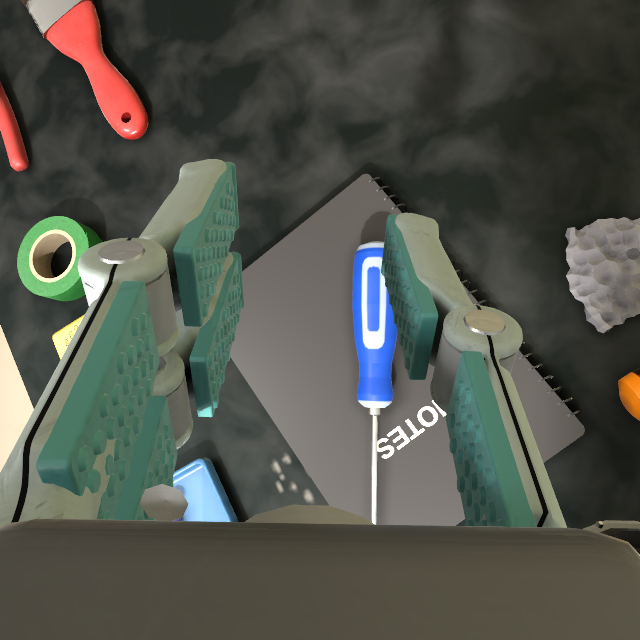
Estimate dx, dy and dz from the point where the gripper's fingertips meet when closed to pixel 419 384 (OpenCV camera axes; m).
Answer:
(0.063, 0.051, 0.189)

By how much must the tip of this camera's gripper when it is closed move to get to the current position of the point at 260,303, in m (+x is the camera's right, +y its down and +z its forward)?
(-0.038, 0.001, 0.221)

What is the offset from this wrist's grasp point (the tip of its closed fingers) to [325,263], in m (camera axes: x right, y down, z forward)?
(0.006, -0.026, 0.215)

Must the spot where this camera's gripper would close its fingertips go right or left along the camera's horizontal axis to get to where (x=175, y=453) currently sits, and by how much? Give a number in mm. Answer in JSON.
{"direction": "left", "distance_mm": 28}

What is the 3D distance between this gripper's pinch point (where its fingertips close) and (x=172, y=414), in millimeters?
49

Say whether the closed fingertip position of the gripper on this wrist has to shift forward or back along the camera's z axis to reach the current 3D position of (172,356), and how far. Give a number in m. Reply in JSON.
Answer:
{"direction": "back", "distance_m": 0.023}

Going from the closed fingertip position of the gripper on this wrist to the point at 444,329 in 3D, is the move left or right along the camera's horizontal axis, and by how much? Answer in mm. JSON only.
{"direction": "right", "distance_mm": 26}

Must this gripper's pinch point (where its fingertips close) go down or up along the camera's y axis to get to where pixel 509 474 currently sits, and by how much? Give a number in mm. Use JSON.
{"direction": "down", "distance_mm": 33}

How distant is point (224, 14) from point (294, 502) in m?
0.370

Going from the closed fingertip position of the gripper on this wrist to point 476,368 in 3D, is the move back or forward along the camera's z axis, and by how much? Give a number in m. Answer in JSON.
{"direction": "back", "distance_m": 0.042}

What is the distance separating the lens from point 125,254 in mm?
90

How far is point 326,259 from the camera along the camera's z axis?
0.347 metres

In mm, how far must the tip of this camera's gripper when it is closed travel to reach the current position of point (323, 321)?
209

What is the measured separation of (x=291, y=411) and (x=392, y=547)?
0.319m

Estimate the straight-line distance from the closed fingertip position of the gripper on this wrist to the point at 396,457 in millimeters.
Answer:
214

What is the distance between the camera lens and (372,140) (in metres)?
0.365

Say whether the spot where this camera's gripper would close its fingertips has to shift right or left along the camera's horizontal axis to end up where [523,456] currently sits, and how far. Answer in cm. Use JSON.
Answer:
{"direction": "right", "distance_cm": 3.1}

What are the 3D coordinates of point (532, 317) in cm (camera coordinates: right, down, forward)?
(13.2, -0.2, 32.3)

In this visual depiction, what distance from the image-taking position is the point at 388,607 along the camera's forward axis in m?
0.020

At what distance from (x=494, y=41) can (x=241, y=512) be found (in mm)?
361
